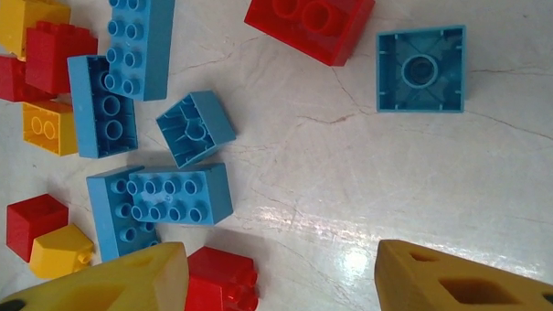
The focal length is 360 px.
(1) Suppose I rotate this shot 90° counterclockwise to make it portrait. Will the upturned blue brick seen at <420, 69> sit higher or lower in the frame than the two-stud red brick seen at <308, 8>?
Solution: higher
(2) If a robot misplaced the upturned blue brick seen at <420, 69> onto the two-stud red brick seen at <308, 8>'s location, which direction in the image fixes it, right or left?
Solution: right
